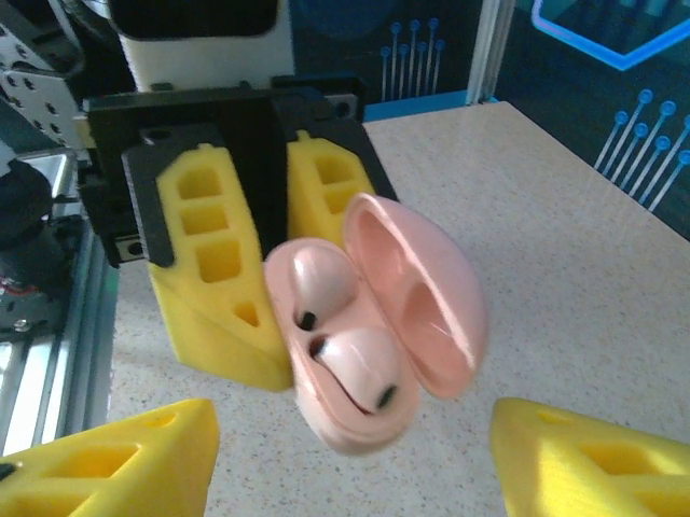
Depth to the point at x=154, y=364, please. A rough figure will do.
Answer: 0.42 metres, roughly.
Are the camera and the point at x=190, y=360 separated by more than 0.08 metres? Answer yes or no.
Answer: yes
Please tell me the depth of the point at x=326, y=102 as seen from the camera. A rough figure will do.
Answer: That's 0.13 metres.
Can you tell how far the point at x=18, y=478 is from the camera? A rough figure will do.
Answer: Its depth is about 0.06 metres.
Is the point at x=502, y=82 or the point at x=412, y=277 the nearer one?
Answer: The point at x=412, y=277 is in front.
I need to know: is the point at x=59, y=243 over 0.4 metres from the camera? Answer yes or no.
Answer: yes
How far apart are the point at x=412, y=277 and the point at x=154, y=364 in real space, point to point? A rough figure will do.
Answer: Approximately 0.41 metres.
